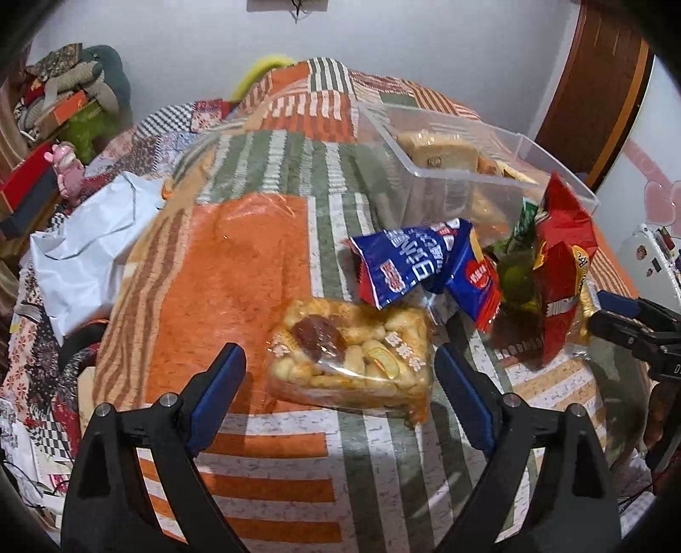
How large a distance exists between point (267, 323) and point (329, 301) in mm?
45

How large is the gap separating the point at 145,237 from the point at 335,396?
1.083 feet

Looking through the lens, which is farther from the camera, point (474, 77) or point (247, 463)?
point (474, 77)

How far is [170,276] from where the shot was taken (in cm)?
17.8

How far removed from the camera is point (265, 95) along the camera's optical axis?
53.2 centimetres

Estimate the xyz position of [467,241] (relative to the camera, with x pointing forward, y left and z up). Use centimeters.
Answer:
(12.4, -6.5, 1.7)

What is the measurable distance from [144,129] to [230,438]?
38.79 inches

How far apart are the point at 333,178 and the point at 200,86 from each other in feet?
4.71

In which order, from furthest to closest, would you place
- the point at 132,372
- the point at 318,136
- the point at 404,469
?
the point at 318,136, the point at 132,372, the point at 404,469

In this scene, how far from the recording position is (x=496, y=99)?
1.36 metres

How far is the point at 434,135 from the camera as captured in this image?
0.16 meters

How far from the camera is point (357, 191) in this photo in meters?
0.24

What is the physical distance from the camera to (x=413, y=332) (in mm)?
115

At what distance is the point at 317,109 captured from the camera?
17.07 inches

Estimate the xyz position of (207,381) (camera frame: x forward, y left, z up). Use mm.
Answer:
(78, 47, -38)

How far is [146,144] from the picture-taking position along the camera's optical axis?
59.9cm

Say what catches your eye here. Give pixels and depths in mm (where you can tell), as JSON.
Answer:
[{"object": "pink toy", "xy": [66, 170]}, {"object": "white sheet", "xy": [90, 251]}, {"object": "wooden door", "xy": [596, 98]}, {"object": "clear plastic bin", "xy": [451, 175]}, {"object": "red bag", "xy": [562, 264], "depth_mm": 98}, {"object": "blue packet", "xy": [417, 264], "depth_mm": 117}]

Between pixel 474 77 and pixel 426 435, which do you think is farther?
pixel 474 77
